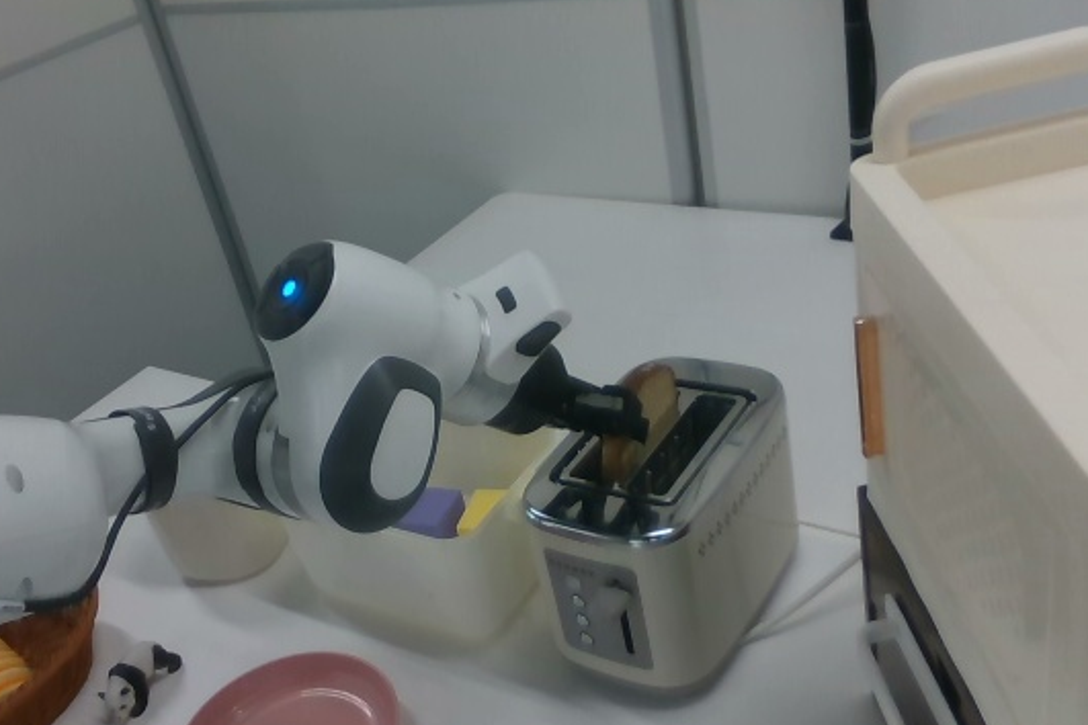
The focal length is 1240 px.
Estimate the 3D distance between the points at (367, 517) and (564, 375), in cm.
20.5
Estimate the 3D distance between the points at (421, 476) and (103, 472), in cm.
20.8
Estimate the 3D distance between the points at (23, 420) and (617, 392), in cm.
43.1
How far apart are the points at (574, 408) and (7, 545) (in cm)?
44.2
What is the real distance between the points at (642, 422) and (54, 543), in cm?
50.7
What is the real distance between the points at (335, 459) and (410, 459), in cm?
5.1
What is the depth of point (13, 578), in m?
0.603
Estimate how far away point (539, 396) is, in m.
0.884
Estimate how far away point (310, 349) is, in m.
0.749
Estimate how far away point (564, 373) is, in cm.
90.1
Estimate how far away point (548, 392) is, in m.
0.889
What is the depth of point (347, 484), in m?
0.758
